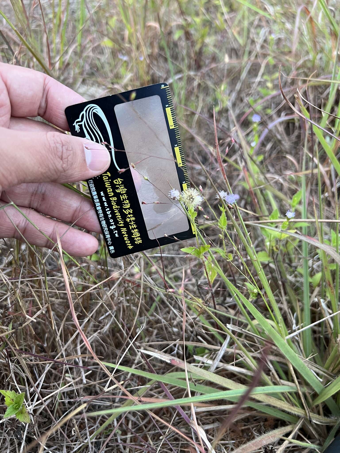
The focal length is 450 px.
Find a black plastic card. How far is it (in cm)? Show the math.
Position in the image: (135, 167)
Endpoints: (124, 93), (149, 248)
Apparent size = √((149 − 124)² + (248 − 93)²) = 157 px
Real size ≈ 9.1 cm
Depth = focal length × real size ÷ apparent size = 450 × 9.1 ÷ 157 = 26.1 cm
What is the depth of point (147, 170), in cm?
25.8
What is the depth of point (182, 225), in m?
0.265
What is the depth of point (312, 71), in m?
0.330
